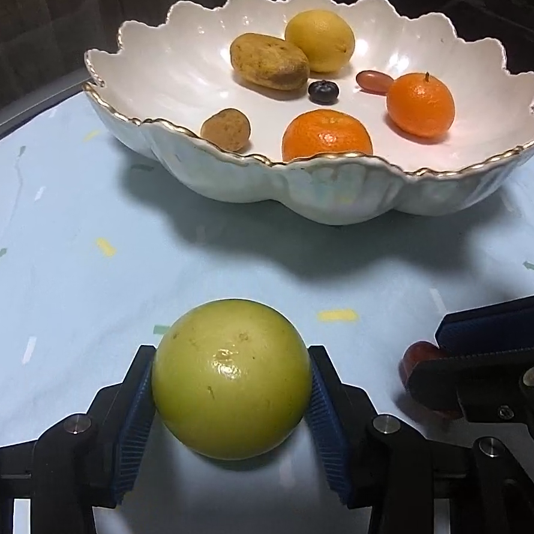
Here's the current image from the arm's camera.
Using a camera frame where z increases straight out from the lens, is the z value of the green apple larger than that of the blueberry? -> no
A curtain is lowered over the photo from its top edge. Which of the tangerine at (323, 130) or the lemon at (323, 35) gets covered first? -> the lemon
Using a depth slice that isolates whichever of the lemon and the tangerine at (323, 130) is nearer, would the slice contain the tangerine at (323, 130)? -> yes
To grab the green apple from the side while staying clear of the lemon, approach from its right or left side, camera's view? -> left
Which is horizontally closer to the left edge of the image, the lemon or the green apple? -> the green apple
If a cord tied at the lens exactly reached the lemon, would it be too short for the tangerine at (323, 130)? -> no
